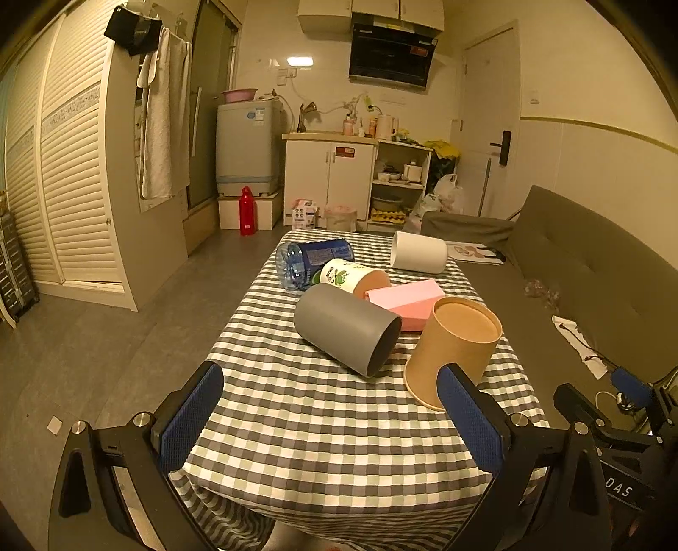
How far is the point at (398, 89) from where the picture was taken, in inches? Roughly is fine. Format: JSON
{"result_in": 71}
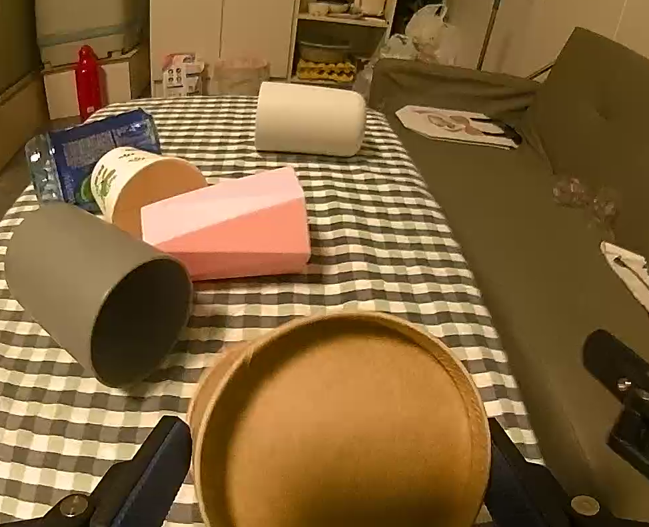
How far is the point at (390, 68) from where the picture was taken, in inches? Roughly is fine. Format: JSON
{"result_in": 43}
